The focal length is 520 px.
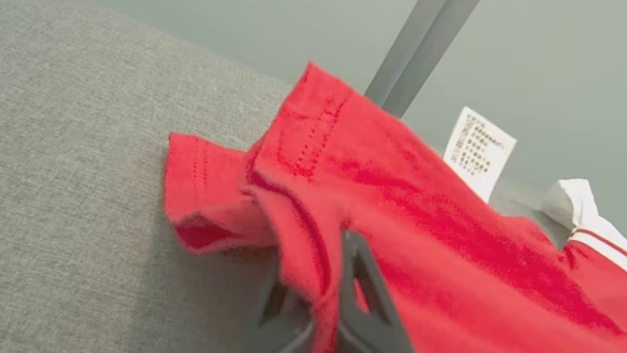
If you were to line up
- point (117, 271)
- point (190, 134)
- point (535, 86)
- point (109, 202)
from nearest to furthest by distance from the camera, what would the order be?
point (117, 271) → point (109, 202) → point (190, 134) → point (535, 86)

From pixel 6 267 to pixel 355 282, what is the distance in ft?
0.439

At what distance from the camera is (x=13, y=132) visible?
0.214 meters

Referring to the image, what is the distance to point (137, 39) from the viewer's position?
332 mm

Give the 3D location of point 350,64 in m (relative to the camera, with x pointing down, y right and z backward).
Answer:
(-0.145, 0.047, -0.692)

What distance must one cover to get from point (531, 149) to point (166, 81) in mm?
622

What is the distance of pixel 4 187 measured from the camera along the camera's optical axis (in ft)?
0.627

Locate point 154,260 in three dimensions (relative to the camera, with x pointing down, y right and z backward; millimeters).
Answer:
(32, -61, -194)

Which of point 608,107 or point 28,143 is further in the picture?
point 608,107

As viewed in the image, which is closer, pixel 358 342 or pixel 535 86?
pixel 358 342

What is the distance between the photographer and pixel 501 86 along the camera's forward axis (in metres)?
0.720

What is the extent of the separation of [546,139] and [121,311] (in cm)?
72.3

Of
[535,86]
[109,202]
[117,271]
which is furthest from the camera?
[535,86]

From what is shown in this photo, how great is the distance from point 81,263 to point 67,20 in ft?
0.620

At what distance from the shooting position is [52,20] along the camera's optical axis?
301mm

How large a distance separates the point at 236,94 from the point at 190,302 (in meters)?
0.171

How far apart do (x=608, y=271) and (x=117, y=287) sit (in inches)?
12.15

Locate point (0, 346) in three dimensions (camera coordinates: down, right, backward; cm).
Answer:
(5.0, -9.3, -14.7)

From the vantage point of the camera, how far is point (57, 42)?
0.927 ft

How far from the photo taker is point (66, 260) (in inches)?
7.02

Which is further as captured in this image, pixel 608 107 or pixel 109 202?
pixel 608 107

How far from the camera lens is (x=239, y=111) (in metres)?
0.311

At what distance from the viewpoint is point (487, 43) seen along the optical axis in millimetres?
686
